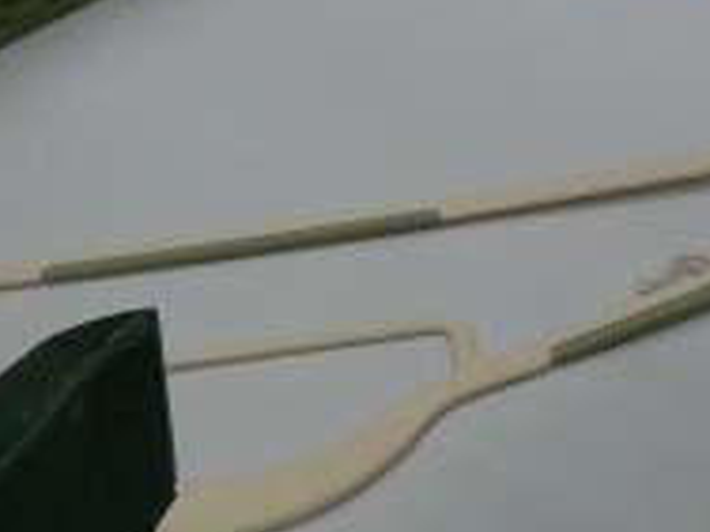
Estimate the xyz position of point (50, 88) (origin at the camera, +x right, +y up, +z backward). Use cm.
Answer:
(-14.6, 8.6, -42.5)

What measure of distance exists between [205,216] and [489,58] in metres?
0.155

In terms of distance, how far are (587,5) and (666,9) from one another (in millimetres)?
40

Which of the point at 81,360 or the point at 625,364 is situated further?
the point at 625,364

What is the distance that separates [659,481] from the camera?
8.45 inches

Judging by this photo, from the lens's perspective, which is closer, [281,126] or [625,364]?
[625,364]

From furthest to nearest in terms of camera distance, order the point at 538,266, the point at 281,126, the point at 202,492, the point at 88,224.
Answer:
the point at 281,126 > the point at 88,224 > the point at 538,266 > the point at 202,492

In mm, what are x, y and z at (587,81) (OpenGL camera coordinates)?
(105, 83, -361)

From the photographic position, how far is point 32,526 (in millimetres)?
72

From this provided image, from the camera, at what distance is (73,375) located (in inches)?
3.16

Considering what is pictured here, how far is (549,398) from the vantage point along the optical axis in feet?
0.791

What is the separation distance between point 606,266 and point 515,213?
0.142ft

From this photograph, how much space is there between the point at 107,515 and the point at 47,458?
1.2 centimetres

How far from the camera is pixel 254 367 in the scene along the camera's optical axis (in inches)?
10.61

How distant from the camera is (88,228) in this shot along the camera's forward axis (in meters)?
0.338

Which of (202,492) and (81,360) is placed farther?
(202,492)

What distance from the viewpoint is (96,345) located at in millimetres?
86

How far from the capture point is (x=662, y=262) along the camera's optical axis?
0.897 ft

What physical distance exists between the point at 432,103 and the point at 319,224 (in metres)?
0.090

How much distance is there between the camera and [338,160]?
345 mm

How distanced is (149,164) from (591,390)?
21.6 centimetres

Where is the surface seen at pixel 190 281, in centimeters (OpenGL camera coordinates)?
(-5.8, -0.6, -30.5)

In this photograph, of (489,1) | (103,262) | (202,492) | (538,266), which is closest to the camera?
(202,492)
